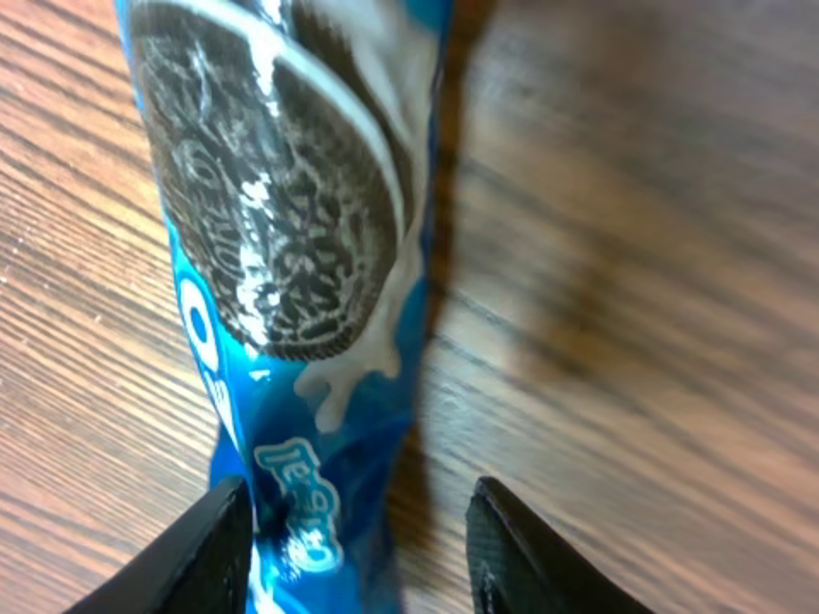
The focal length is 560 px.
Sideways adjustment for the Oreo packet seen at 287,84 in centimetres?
Left by 0.7 centimeters
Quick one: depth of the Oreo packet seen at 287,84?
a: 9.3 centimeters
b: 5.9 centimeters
b: 5.9 centimeters
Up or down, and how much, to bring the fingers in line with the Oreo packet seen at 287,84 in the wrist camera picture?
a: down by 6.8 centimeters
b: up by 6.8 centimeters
b: up by 6.8 centimeters
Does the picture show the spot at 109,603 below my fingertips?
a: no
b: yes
b: yes
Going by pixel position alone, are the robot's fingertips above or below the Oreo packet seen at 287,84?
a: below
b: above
a: below
